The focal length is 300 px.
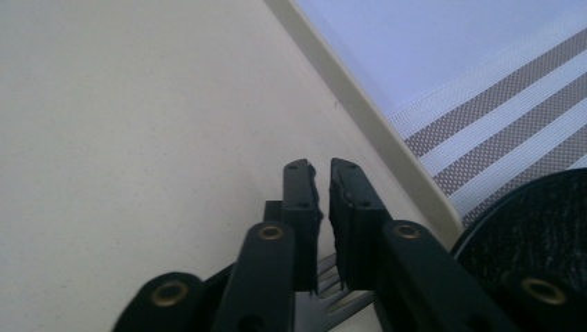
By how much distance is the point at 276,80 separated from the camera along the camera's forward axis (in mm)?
157

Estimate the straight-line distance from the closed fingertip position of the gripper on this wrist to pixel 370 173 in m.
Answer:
0.042

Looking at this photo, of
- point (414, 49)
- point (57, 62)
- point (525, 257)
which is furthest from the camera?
point (414, 49)

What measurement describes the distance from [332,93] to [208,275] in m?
0.105

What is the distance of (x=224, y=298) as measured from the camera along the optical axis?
0.169 feet

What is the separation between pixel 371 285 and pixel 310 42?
4.95 inches

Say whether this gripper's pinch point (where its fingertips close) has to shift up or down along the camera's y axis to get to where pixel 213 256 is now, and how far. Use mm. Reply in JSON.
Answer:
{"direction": "down", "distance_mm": 31}

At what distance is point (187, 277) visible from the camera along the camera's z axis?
2.35 inches

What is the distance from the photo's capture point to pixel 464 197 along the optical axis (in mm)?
145

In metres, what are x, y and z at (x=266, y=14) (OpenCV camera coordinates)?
(-0.015, -0.086, 0.171)

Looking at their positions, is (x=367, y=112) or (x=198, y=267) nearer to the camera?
(x=198, y=267)

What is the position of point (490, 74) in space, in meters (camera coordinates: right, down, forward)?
(0.116, -0.054, 0.175)

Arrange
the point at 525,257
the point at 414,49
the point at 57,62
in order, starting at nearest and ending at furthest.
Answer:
the point at 525,257 → the point at 57,62 → the point at 414,49

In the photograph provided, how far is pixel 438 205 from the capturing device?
13.2cm

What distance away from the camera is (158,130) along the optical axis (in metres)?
0.141

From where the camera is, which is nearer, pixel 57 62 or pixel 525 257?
pixel 525 257

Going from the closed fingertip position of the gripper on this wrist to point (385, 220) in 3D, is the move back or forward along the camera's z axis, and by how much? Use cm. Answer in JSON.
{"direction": "back", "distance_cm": 3.8}

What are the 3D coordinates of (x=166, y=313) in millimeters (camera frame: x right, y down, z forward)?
(-22, 25, 51)

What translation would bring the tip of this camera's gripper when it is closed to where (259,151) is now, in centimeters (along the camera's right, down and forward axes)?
(-2.5, -1.3, 3.0)

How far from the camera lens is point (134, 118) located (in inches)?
5.59

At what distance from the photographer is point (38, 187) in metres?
0.127

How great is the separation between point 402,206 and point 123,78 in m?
0.149

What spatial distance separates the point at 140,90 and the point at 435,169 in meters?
0.151

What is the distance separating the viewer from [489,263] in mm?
113

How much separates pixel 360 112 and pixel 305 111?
0.027 m

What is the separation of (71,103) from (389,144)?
0.152 metres

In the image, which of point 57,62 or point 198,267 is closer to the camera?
point 198,267
